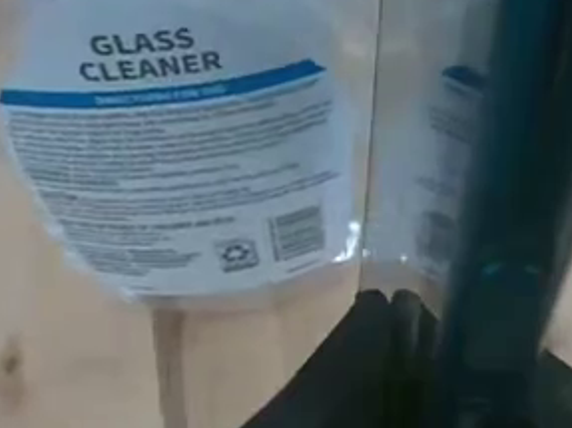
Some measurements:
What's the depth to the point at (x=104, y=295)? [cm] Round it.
25

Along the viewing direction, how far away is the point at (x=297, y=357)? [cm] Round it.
23

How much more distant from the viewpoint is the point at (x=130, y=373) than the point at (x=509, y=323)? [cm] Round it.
17

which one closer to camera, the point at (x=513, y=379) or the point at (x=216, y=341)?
point at (x=513, y=379)

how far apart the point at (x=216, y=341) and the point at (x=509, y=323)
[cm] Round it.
19

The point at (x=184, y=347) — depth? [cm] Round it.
24

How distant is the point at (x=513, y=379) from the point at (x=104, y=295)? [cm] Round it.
21

